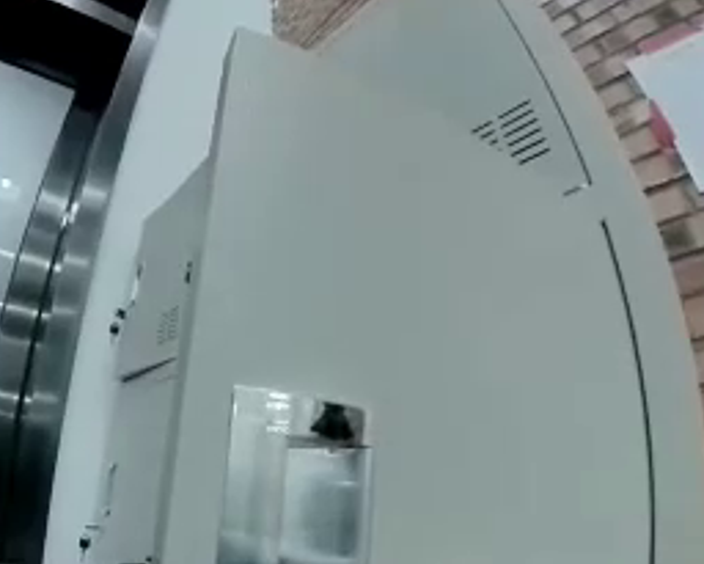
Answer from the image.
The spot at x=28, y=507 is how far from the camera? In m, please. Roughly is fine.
0.58 m
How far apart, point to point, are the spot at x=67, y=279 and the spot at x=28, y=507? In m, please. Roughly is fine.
0.53 m
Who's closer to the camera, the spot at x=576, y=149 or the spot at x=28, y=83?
The spot at x=576, y=149
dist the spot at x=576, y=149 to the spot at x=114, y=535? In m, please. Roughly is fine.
0.85 m
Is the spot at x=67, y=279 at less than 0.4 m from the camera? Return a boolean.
False
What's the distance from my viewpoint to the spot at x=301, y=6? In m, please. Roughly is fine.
1.86 m
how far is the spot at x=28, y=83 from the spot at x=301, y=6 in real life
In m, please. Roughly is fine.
1.27 m
